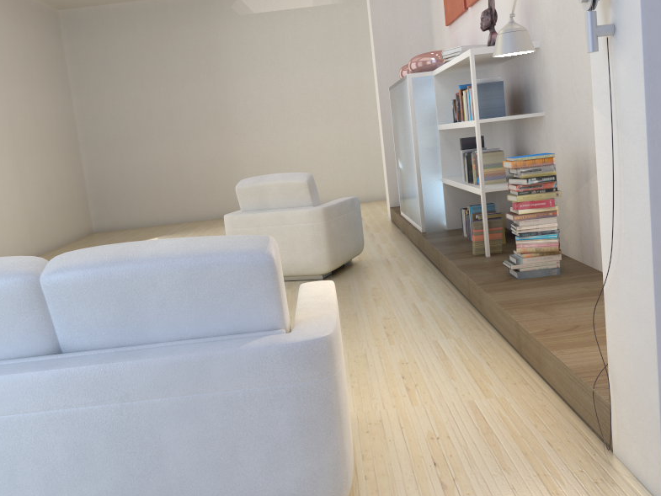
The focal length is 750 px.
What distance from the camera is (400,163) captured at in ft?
25.7

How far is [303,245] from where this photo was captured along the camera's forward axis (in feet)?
18.9

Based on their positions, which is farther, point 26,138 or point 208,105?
point 208,105

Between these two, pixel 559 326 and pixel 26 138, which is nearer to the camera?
pixel 559 326

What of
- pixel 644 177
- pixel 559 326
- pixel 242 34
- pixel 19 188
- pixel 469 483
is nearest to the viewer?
pixel 644 177

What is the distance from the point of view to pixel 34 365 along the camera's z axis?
6.51ft

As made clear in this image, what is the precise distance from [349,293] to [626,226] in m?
3.26

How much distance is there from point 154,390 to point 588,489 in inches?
49.9

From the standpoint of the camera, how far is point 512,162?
4227mm

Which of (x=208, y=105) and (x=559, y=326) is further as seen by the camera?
(x=208, y=105)

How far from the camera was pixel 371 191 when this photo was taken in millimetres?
12306

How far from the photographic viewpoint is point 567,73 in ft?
14.7

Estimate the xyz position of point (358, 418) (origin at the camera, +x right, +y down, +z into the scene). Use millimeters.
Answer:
(107, 664, 2896)

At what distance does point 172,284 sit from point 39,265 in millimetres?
381

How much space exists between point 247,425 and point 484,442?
38.4 inches

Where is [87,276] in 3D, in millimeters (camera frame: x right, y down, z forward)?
(-646, 76, 1976)

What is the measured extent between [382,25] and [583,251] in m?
5.28

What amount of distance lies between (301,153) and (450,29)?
15.4 ft

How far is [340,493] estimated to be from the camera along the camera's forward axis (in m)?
2.04

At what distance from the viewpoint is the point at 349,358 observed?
12.1ft

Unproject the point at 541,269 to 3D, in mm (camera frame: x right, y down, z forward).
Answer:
(1213, 121, 4315)

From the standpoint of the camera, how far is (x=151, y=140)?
39.7 feet

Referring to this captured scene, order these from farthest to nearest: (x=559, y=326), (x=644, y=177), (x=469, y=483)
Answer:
(x=559, y=326) → (x=469, y=483) → (x=644, y=177)
